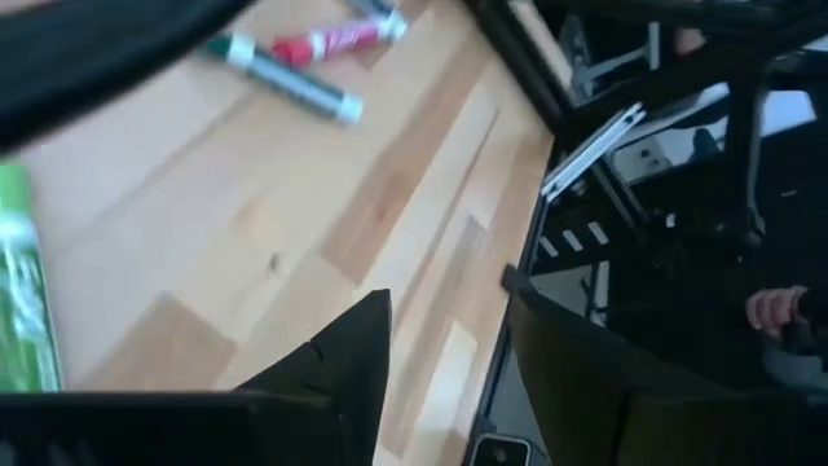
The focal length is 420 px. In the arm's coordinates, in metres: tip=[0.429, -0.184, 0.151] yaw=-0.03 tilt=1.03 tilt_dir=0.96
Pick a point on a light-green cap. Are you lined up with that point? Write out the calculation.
Light-green cap: pixel (21, 206)
Going straight down, the gripper lands at: (232, 373)
Offset right in the image ≈ -0.100 m
Offset up in the image ≈ 0.051 m
Image right, in the arm's axes = (cos(yaw), sin(yaw)) = (cos(-0.03), sin(-0.03)) = (1.000, -0.030)
Image up, in the arm's axes = (-sin(yaw), cos(yaw)) = (0.030, 1.000)
Move = offset right × image right + offset up × image up = -0.100 × (1.000, -0.030) + 0.051 × (0.030, 1.000) = (-0.098, 0.054) m
Goal = tip + move = (0.429, -0.184) + (-0.098, 0.054) = (0.331, -0.130) m
Length of the move = √((-0.098)² + 0.054²) = 0.112 m
Lined up (within 0.02 m)? 0.112 ≥ 0.02, so no
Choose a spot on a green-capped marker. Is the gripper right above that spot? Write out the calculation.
Green-capped marker: pixel (30, 368)
Going straight down, the gripper lands at: (232, 373)
Offset right in the image ≈ -0.079 m
Offset up in the image ≈ -0.007 m
Image right, in the arm's axes = (cos(yaw), sin(yaw)) = (cos(-0.03), sin(-0.03)) = (1.000, -0.030)
Image up, in the arm's axes = (-sin(yaw), cos(yaw)) = (0.030, 1.000)
Move = offset right × image right + offset up × image up = -0.079 × (1.000, -0.030) + (-0.007) × (0.030, 1.000) = (-0.079, -0.005) m
Goal = tip + move = (0.429, -0.184) + (-0.079, -0.005) = (0.350, -0.189) m
Length of the move = √((-0.079)² + (-0.005)²) = 0.079 m
Lined up (within 0.02 m)? 0.079 ≥ 0.02, so no
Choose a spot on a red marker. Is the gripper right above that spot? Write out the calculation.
Red marker: pixel (312, 47)
Going straight down, the gripper lands at: (232, 373)
Offset right in the image ≈ 0.004 m
Offset up in the image ≈ 0.212 m
Image right, in the arm's axes = (cos(yaw), sin(yaw)) = (cos(-0.03), sin(-0.03)) = (1.000, -0.030)
Image up, in the arm's axes = (-sin(yaw), cos(yaw)) = (0.030, 1.000)
Move = offset right × image right + offset up × image up = 0.004 × (1.000, -0.030) + 0.212 × (0.030, 1.000) = (0.010, 0.212) m
Goal = tip + move = (0.429, -0.184) + (0.010, 0.212) = (0.439, 0.028) m
Length of the move = √(0.010² + 0.212²) = 0.212 m
Lined up (within 0.02 m)? 0.212 ≥ 0.02, so no
